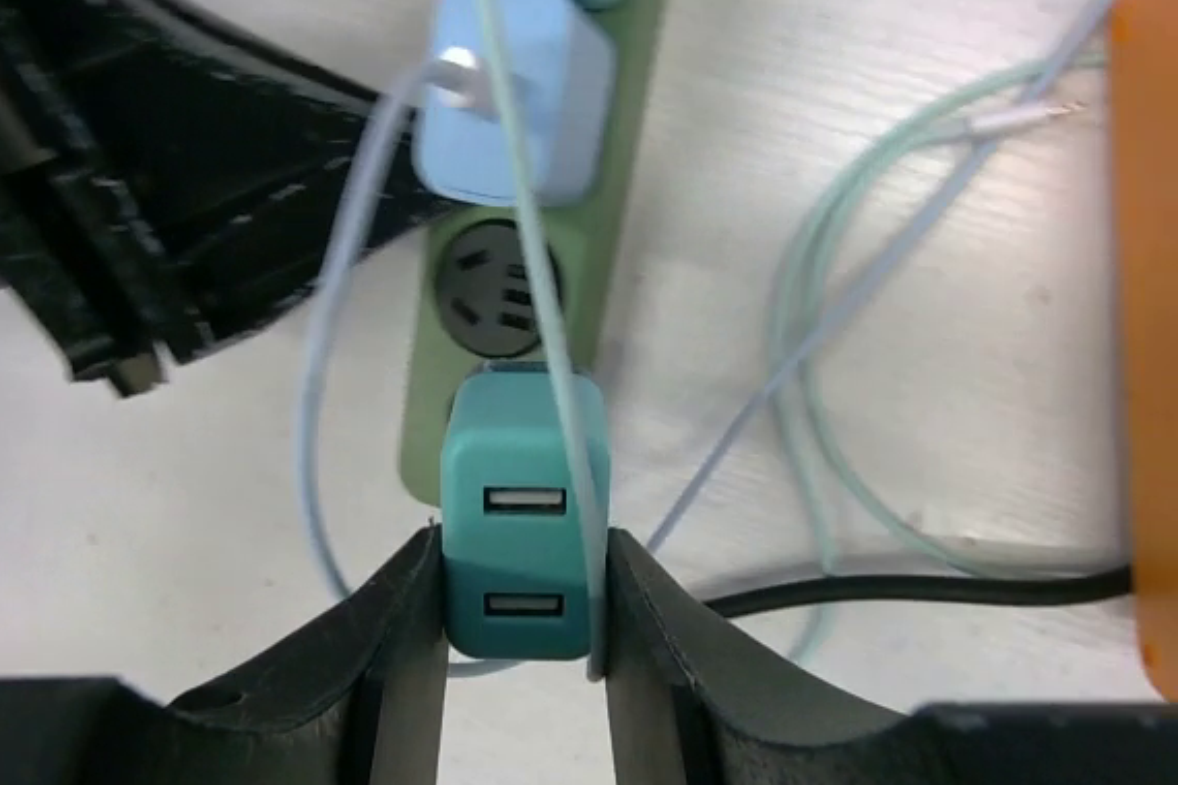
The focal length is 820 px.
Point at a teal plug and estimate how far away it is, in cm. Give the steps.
Location: (513, 552)
Edges: (508, 364), (518, 657)
Size in pixels = sqrt((518 - 508)^2 + (657 - 364)^2) = 293 px
Physical size ≈ 5.1 cm
Distance from the camera = focal length * physical size / size in pixels = 820 * 5.1 / 293 = 14.3 cm
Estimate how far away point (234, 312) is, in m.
0.182
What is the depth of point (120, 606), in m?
0.337
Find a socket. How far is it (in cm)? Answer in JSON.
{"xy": [583, 232], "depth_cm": 20.4}
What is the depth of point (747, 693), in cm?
7.5
